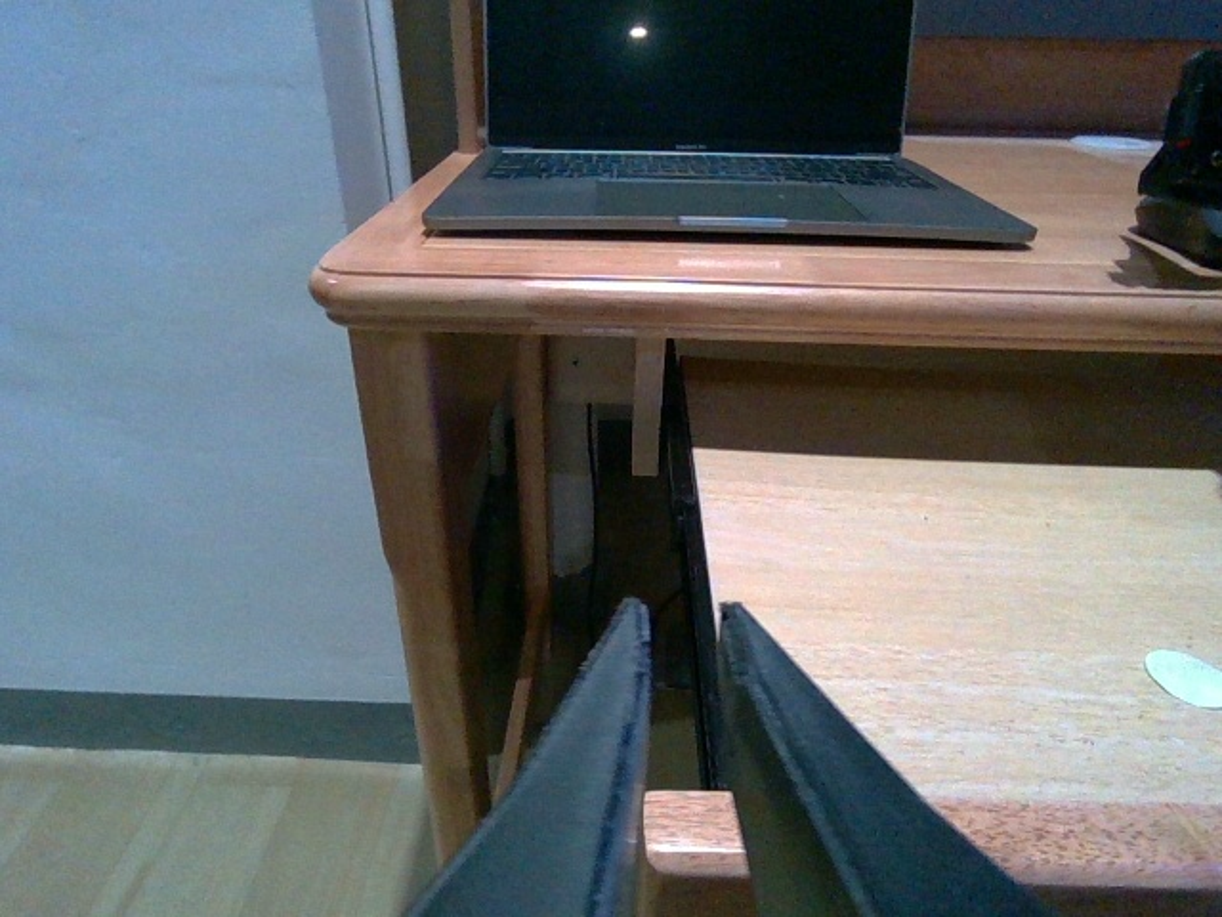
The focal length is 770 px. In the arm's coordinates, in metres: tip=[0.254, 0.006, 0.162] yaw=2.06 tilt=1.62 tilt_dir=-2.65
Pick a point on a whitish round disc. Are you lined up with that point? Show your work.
Whitish round disc: pixel (1184, 677)
Where the gripper would land, going straight down: below the image
Offset right in the image: about 0.179 m
Offset up in the image: about 0.104 m
Image right, in the arm's axes = (cos(yaw), sin(yaw)) = (cos(2.06), sin(2.06)) = (-0.470, 0.883)
Image up, in the arm's axes = (-sin(yaw), cos(yaw)) = (-0.883, -0.470)
Move = offset right * image right + offset up * image up = 0.179 * (-0.470, 0.883) + 0.104 * (-0.883, -0.470) = (-0.176, 0.109) m
Goal = tip + move = (0.254, 0.006) + (-0.176, 0.109) = (0.078, 0.115) m
Length of the move = sqrt((-0.176)^2 + 0.109^2) = 0.207 m
Lined up (within 0.02 m)? 0.207 >= 0.02, so no
